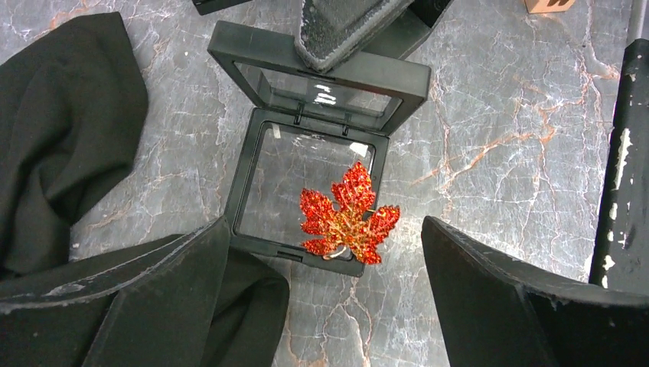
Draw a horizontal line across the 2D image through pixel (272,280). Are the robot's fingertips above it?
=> Yes
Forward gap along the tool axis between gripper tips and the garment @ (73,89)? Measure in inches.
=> Roughly 3.6 in
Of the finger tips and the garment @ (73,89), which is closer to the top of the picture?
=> The garment @ (73,89)
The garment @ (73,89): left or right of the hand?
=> Left
